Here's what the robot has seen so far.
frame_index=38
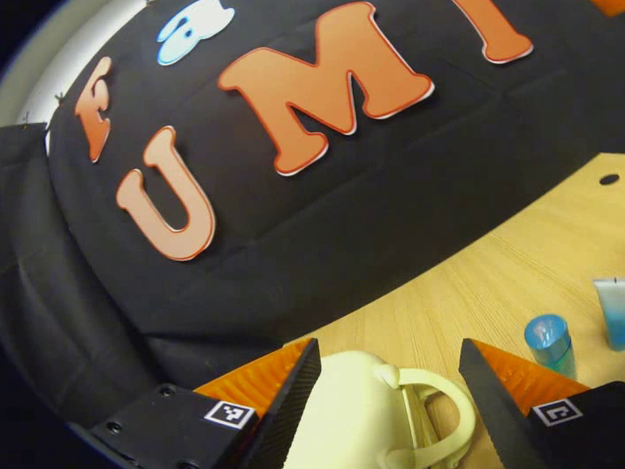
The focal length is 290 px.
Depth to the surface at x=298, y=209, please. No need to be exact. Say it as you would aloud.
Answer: Sixty-eight centimetres.
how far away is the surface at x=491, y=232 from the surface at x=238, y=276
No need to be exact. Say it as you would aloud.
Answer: Seventy centimetres.
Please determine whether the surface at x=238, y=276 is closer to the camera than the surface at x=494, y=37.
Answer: No.
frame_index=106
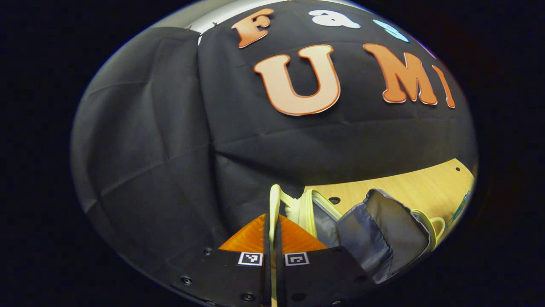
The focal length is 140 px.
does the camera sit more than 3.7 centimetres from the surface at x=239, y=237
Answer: Yes.
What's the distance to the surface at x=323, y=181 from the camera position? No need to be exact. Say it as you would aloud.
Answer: Sixty-nine centimetres.
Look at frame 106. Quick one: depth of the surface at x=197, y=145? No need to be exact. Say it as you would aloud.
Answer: Fifty-four centimetres.
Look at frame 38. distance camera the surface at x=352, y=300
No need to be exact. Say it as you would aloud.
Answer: Seventy-eight centimetres.
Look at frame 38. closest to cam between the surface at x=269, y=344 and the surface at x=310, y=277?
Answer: The surface at x=310, y=277.
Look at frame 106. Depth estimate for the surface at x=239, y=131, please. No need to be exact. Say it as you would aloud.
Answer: Sixty-four centimetres.
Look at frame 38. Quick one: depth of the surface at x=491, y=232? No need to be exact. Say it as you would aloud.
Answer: Sixty-one centimetres.
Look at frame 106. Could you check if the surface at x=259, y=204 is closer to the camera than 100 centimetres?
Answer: Yes.
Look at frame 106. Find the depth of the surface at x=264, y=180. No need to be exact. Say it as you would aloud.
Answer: Seventy-three centimetres.
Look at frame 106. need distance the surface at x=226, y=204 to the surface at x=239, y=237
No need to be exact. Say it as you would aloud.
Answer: Sixty-three centimetres.
